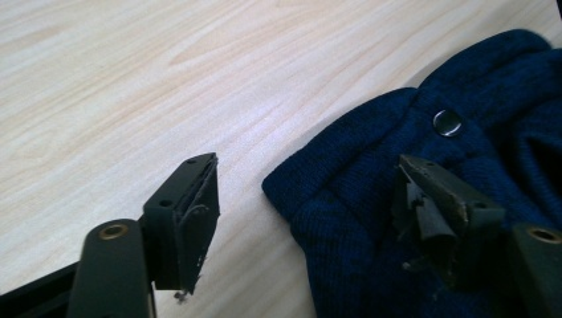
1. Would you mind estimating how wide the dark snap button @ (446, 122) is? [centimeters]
1.1cm.
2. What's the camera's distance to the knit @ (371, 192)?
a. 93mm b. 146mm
a
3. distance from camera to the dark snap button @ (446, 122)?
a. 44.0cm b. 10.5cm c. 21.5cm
b
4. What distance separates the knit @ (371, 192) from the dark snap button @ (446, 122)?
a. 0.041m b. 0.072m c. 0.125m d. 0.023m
a
